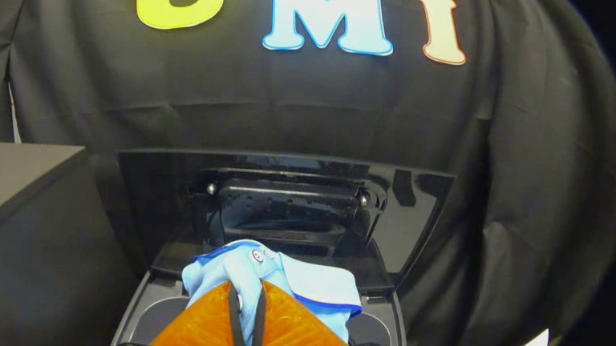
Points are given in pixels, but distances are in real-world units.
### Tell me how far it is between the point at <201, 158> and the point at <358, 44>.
59.7 cm

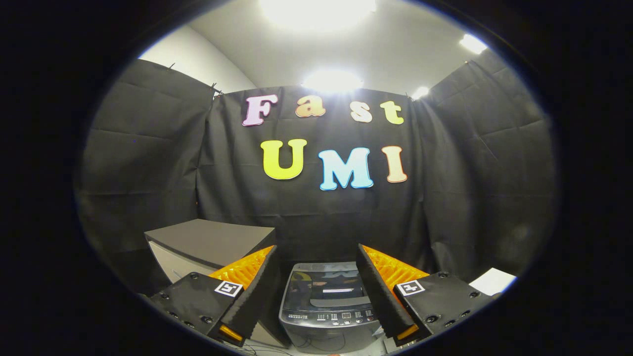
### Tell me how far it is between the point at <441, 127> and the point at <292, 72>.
243.2 cm

